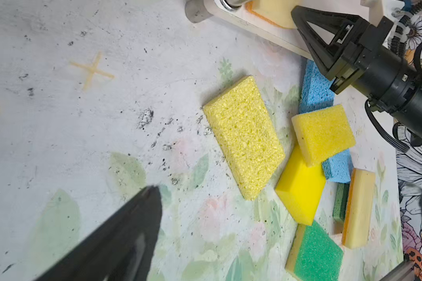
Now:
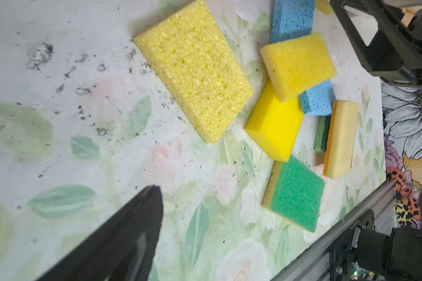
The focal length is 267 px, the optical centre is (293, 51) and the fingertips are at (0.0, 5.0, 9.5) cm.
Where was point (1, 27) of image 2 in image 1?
[127, 97]
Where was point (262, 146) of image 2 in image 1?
[288, 207]
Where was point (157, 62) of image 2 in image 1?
[218, 127]
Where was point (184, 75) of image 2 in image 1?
[236, 138]
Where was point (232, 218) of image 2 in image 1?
[260, 277]
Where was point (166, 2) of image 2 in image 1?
[226, 78]
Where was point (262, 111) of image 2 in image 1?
[291, 174]
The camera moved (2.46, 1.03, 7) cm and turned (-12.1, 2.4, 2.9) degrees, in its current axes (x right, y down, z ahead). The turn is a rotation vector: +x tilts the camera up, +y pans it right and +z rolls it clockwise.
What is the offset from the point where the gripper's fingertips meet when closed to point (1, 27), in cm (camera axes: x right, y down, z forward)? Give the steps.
In image 1: (127, 97)
Lens distortion: small
With the camera's turn undone = (127, 97) rotated by (12.1, -2.4, -2.9) degrees = (115, 49)
Parallax in x = 115 - 1 = 114 px
Pixels from centre = 115 - 293 = -178 px
Depth = (focal length * move right - pixels from centre * move ahead) / parallax = (267 * 2.46 - (-178) * 7) / 114 = (656.82 - (-1246)) / 114 = 1902.82 / 114 = 16.7 cm
Right of the camera = (x - centre x) * depth / focal length = (1 - 293) * 16.7 / 267 = -18.3 cm
Down from the camera = (y - centre y) * depth / focal length = (27 - 51) * 16.7 / 267 = -1.5 cm
Offset = (right, down, depth) - fingertips = (-18.3, -1.5, 16.7) - (0.0, 5.0, 9.5) = (-18.3, -6.5, 7.2) cm
Would closing now pinch that exact spot? no
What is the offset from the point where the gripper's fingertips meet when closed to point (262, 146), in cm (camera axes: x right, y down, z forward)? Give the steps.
In image 1: (288, 207)
Lens distortion: small
With the camera's turn undone = (288, 207) rotated by (12.1, -2.4, -2.9) degrees = (284, 139)
Parallax in x = 284 - 262 = 22 px
Pixels from centre = 284 - 293 = -9 px
Depth = (focal length * move right - pixels from centre * move ahead) / parallax = (267 * 2.46 - (-9) * 7) / 22 = (656.82 - (-63)) / 22 = 719.82 / 22 = 32.7 cm
Right of the camera ~ -3.9 cm
Down from the camera ~ 10.9 cm
Offset = (right, down, depth) - fingertips = (-3.9, 10.9, 32.7) - (0.0, 5.0, 9.5) = (-3.9, 5.9, 23.2) cm
Would closing now pinch that exact spot? no
